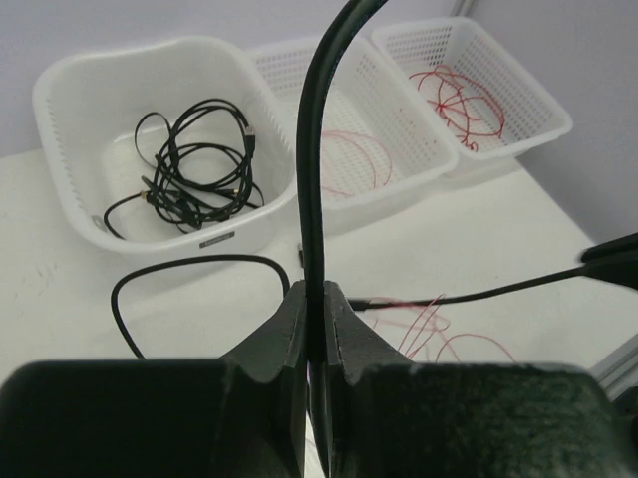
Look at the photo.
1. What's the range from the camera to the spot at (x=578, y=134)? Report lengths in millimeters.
About 720 millimetres
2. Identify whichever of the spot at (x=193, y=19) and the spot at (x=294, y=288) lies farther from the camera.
The spot at (x=193, y=19)
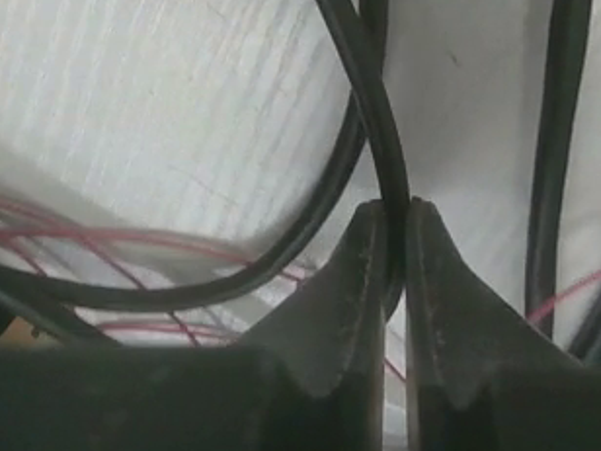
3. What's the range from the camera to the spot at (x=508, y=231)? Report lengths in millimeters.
About 162 millimetres
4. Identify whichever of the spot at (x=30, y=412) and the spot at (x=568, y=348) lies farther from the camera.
The spot at (x=568, y=348)
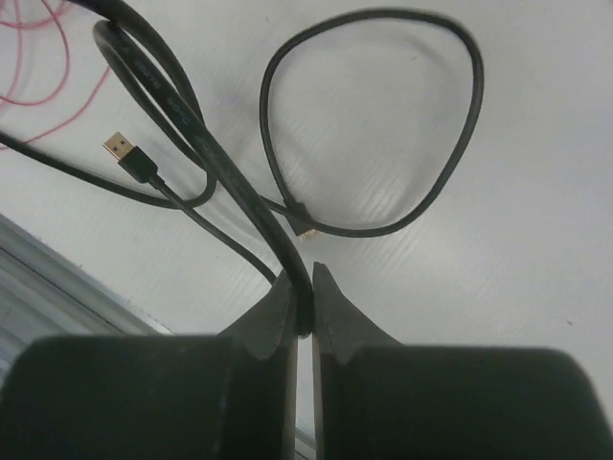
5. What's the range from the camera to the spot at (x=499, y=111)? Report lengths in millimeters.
About 247 millimetres
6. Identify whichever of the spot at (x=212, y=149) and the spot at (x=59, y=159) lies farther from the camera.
The spot at (x=59, y=159)
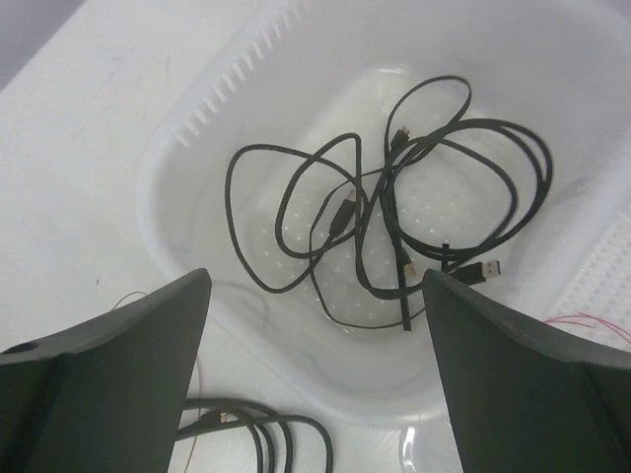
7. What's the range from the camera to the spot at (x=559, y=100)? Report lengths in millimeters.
About 319 millimetres
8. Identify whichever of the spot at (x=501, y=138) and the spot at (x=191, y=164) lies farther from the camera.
The spot at (x=501, y=138)
